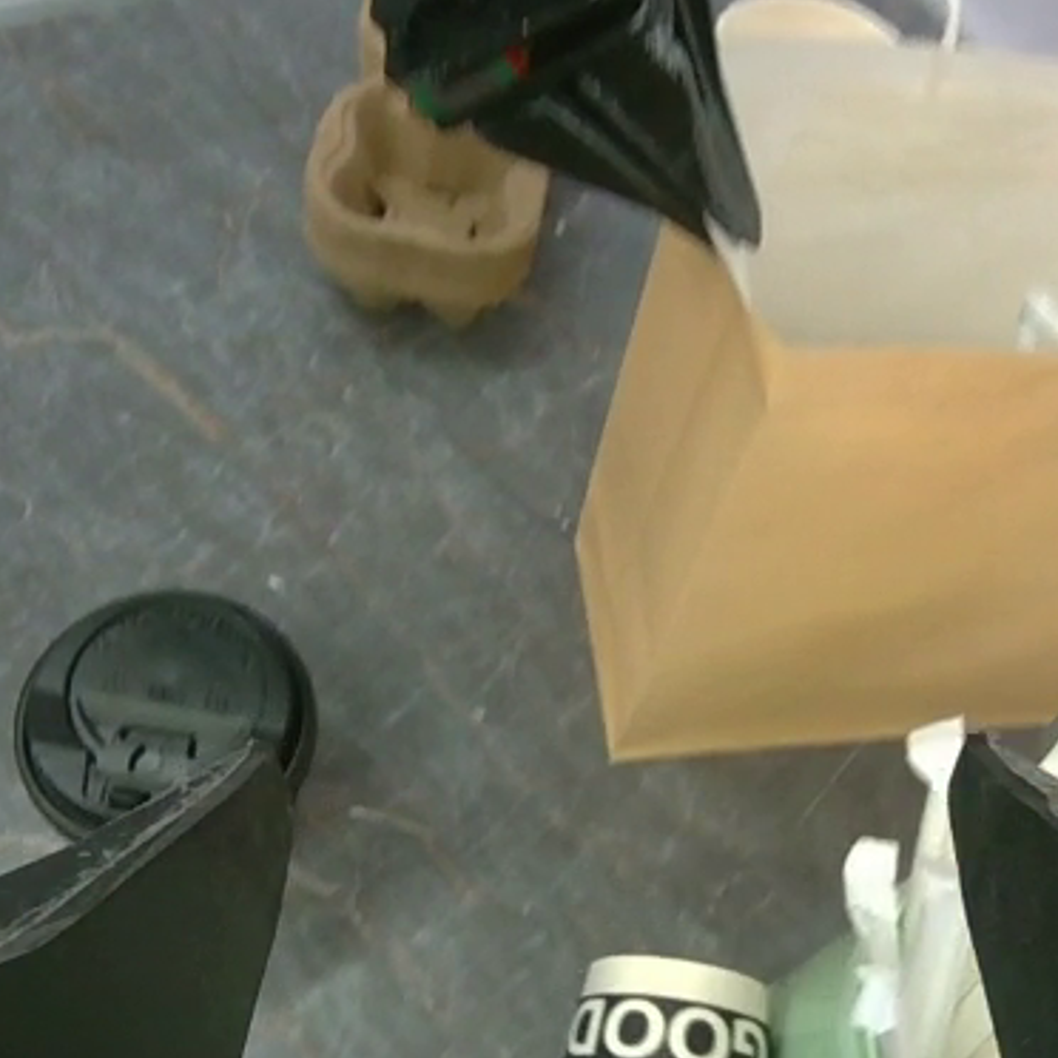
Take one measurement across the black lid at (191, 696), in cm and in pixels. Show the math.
Actual size: about 8.6 cm
Opposite edges: (18, 736), (306, 670)
Size in the image = sqrt((306 - 18)^2 + (736 - 670)^2) = 295 px
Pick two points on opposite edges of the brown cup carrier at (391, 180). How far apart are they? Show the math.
Actual size: about 11.6 cm
Opposite edges: (323, 115), (510, 294)
Size in the image = sqrt((510 - 323)^2 + (294 - 115)^2) = 259 px
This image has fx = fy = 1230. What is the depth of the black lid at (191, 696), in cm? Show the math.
Distance = focal length * actual size / size in the image = 1230 * 8.6 / 295 = 35.9 cm
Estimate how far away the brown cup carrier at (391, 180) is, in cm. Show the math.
Distance = focal length * actual size / size in the image = 1230 * 11.6 / 259 = 55.1 cm
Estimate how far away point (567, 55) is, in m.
0.260
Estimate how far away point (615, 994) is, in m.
0.390
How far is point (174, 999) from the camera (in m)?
0.112
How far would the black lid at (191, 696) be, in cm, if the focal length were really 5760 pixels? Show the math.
Distance = focal length * actual size / size in the image = 5760 * 8.6 / 295 = 167.9 cm
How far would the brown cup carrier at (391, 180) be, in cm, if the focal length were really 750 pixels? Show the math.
Distance = focal length * actual size / size in the image = 750 * 11.6 / 259 = 33.6 cm
